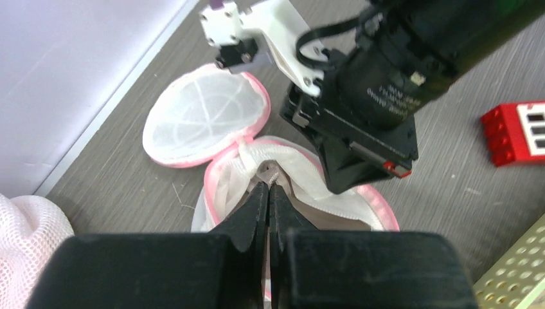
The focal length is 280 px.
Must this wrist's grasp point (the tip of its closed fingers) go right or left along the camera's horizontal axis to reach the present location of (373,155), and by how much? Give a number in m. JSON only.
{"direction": "right", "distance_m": 0.070}

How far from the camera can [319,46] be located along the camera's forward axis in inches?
7.95

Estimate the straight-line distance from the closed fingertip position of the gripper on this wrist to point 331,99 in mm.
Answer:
71

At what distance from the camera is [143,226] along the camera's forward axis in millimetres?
327

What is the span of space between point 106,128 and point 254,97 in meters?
0.211

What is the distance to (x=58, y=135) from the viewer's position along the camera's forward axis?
14.27 inches

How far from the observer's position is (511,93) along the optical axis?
0.330 meters

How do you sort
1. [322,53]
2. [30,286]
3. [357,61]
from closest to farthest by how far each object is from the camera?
[357,61] < [322,53] < [30,286]

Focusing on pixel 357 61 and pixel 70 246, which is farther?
pixel 357 61

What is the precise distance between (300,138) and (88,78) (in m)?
0.288

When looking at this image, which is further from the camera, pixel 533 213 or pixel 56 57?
pixel 56 57

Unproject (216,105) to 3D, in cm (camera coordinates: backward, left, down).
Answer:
(-32.5, 6.5, -5.9)

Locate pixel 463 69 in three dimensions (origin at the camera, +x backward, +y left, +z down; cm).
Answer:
(-14.2, -9.9, -4.5)

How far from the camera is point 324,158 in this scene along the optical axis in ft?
0.725

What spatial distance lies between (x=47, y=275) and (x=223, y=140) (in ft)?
0.857

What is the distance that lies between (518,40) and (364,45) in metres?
0.337

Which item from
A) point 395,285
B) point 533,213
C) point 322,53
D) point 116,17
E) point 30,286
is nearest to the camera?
point 395,285

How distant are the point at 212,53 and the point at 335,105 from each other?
0.268 metres

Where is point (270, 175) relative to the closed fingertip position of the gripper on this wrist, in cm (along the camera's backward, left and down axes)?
(-11.9, 0.0, 0.1)

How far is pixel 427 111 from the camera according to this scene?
0.334 m

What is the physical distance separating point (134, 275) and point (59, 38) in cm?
38.2

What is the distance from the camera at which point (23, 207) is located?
0.283 metres

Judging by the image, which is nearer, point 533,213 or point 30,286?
point 30,286

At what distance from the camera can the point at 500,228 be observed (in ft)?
0.952

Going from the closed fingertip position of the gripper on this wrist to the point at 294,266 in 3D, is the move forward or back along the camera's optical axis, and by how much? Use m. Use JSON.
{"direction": "back", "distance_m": 0.117}

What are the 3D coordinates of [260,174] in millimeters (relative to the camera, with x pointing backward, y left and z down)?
(-271, 11, 18)

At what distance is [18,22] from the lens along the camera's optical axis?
0.885 feet
